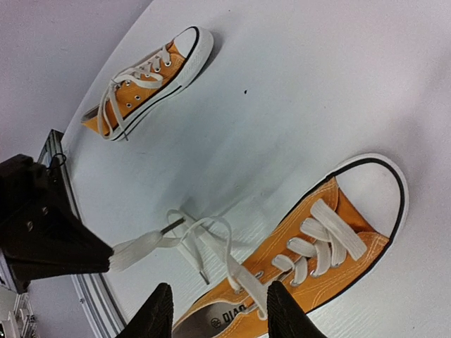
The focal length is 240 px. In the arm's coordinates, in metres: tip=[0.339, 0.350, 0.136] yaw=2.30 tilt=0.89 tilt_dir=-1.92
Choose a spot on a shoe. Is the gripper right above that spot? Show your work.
Shoe: pixel (158, 77)
Spot straight below the gripper: (279, 268)
Offset right in the image ≈ -0.150 m
Offset up in the image ≈ 0.232 m
Image right, in the arm's axes = (cos(yaw), sin(yaw)) = (cos(2.30), sin(2.30)) = (-0.666, 0.746)
Image up, in the arm's axes = (-sin(yaw), cos(yaw)) = (-0.746, -0.666)
Move = offset right * image right + offset up * image up = -0.150 * (-0.666, 0.746) + 0.232 * (-0.746, -0.666) = (-0.073, -0.266) m
Goal = tip + move = (0.339, 0.350) + (-0.073, -0.266) = (0.266, 0.084) m
Length of the move = sqrt((-0.073)^2 + (-0.266)^2) = 0.276 m
Lined up (within 0.02 m)? 0.276 >= 0.02, so no
